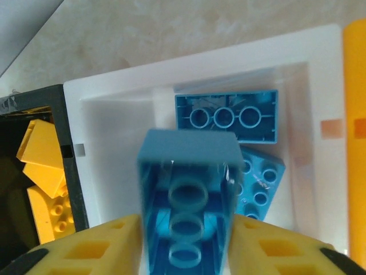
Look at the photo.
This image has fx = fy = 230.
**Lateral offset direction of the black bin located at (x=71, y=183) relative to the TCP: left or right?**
left

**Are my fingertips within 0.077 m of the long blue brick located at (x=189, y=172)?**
yes

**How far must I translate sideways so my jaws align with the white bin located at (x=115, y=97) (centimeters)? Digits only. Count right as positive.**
-3.4

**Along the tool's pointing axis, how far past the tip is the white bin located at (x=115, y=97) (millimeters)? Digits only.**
39

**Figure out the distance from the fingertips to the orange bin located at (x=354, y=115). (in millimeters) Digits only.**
74

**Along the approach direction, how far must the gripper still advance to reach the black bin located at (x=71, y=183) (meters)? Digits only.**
0.031

